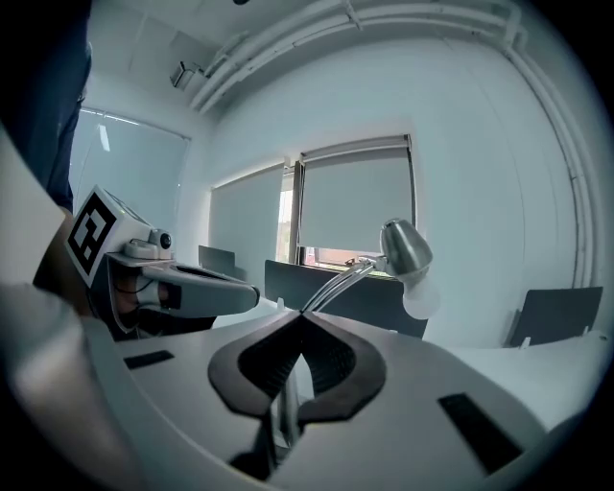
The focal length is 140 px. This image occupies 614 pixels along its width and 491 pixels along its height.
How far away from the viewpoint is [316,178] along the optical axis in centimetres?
95.4

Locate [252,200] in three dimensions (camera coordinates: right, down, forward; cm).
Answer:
(-46.4, -36.1, 119.9)

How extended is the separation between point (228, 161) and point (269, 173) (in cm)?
56.1

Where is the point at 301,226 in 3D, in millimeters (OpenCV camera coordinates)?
(-30, -108, 1005)

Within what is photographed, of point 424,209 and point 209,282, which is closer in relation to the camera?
point 209,282

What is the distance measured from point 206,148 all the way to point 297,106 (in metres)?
1.495

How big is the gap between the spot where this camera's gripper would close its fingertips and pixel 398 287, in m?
0.512

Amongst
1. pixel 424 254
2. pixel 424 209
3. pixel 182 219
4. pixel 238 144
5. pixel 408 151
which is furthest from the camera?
pixel 182 219

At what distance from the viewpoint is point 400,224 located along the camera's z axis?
141mm

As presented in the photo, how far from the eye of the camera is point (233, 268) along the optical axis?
1.022m

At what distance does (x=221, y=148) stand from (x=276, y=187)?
1.100 m

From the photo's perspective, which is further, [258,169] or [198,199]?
[198,199]

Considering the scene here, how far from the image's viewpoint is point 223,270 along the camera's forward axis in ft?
3.625

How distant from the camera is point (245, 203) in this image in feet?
4.119

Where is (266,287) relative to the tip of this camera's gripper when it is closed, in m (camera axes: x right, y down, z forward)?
(-0.228, 0.212, 0.714)

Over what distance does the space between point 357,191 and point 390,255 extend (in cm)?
77.5

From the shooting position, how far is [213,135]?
1596mm

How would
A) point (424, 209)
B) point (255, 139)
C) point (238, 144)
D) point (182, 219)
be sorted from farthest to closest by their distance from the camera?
point (182, 219) → point (238, 144) → point (255, 139) → point (424, 209)

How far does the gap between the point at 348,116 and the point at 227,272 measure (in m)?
1.368

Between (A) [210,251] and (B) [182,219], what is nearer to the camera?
(A) [210,251]

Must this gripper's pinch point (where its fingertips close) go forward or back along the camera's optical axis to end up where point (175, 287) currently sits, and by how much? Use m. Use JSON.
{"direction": "back", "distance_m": 0.024}

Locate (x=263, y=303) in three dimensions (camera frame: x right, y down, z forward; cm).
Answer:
(-25.0, 35.9, 79.5)

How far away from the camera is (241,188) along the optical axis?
4.284 ft

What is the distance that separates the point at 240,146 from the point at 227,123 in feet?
2.311

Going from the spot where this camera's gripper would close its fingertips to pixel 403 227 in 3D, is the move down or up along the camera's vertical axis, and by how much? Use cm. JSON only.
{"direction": "up", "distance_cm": 6.9}

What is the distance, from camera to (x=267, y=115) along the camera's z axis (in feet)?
3.399

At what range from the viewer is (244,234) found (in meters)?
1.239
